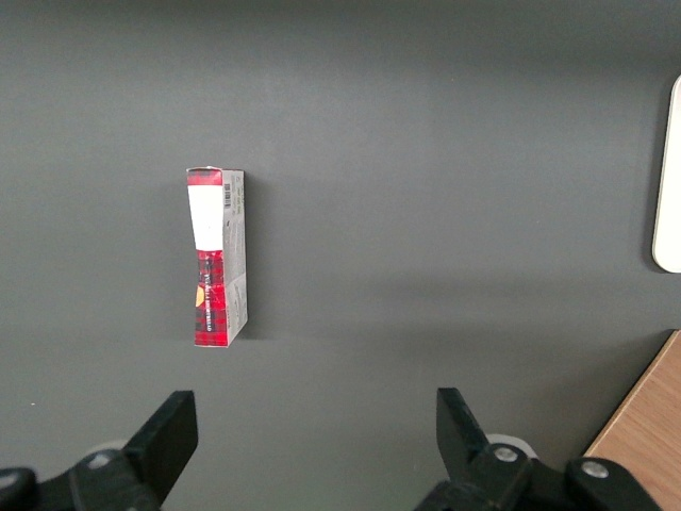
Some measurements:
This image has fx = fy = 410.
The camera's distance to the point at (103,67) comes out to 50 cm.
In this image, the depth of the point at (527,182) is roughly 53 cm.
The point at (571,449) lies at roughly 62 cm from the camera.
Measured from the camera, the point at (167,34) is 49 cm away.
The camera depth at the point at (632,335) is 57 cm.
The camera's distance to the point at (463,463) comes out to 11 cm.
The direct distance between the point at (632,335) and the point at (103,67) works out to 78 cm.
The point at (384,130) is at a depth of 51 cm.
